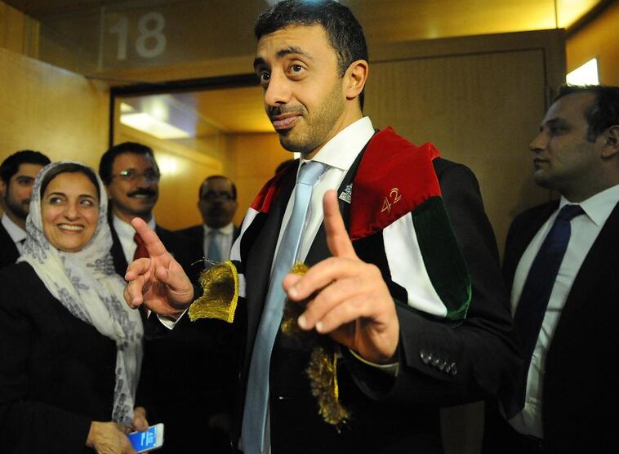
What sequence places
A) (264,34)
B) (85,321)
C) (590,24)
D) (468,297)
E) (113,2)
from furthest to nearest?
(113,2)
(590,24)
(85,321)
(264,34)
(468,297)

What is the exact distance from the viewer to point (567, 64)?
7.98 feet

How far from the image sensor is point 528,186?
247cm

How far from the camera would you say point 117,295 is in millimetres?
1952

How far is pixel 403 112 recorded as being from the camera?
103 inches

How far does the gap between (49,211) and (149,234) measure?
1.01 meters

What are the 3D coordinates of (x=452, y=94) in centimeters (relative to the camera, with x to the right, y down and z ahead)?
(69, -64, 254)

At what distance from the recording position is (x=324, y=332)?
2.10ft

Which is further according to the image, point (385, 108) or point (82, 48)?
point (82, 48)

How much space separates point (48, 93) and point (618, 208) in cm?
276

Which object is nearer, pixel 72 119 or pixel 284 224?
pixel 284 224

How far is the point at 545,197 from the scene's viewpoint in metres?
2.45

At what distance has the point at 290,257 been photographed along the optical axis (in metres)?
1.06

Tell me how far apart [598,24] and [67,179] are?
89.2 inches

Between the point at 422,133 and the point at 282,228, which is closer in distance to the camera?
the point at 282,228

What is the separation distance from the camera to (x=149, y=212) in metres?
2.72

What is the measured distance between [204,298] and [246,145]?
4207 millimetres

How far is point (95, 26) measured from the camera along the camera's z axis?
3087 mm

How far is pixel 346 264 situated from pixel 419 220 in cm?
26

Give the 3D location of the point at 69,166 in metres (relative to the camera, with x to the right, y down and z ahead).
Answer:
(-0.88, -0.22, 1.95)

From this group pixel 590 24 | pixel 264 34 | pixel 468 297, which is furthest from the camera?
pixel 590 24

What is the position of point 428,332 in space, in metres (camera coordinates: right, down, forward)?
(0.17, 0.15, 0.76)

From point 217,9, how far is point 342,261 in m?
2.61
